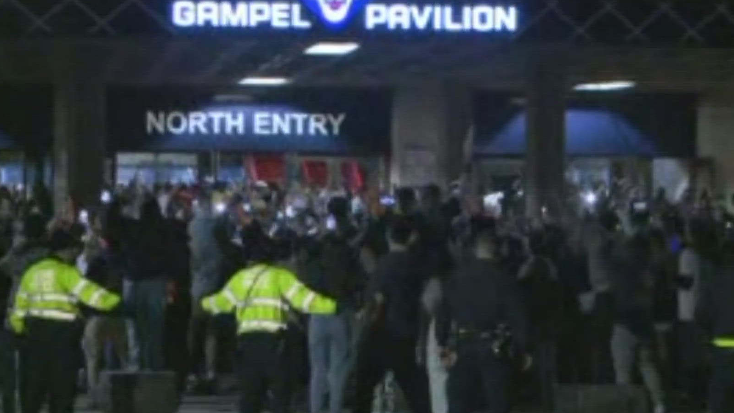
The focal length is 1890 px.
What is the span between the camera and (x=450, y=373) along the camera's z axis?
1386 cm

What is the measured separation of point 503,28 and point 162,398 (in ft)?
18.8

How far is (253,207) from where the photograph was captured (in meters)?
23.2

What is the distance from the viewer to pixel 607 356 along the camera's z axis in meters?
19.1

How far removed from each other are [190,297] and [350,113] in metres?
15.4

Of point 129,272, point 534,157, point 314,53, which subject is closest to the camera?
point 129,272

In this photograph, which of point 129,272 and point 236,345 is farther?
point 129,272

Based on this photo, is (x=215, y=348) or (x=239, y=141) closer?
(x=215, y=348)

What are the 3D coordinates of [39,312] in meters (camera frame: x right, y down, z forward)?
(-2.69, 0.87, 15.57)

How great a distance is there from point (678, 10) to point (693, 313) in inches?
341

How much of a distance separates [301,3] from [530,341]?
15.4ft

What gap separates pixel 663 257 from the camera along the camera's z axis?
63.6 feet

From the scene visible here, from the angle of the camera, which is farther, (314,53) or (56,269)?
(314,53)

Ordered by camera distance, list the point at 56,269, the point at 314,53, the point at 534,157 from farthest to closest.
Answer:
the point at 534,157
the point at 314,53
the point at 56,269

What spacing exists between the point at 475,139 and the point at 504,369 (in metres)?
22.0

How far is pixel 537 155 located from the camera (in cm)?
3126

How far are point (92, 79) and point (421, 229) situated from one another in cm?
1620

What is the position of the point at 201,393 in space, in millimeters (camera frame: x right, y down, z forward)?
(-1809, 2054, 20744)

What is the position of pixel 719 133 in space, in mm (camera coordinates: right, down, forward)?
(7057, -1460, 37847)

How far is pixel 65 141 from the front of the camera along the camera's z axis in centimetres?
3243

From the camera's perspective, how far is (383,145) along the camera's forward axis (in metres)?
35.6

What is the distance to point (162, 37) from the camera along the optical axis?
20311 millimetres

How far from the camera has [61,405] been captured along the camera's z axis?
15745mm
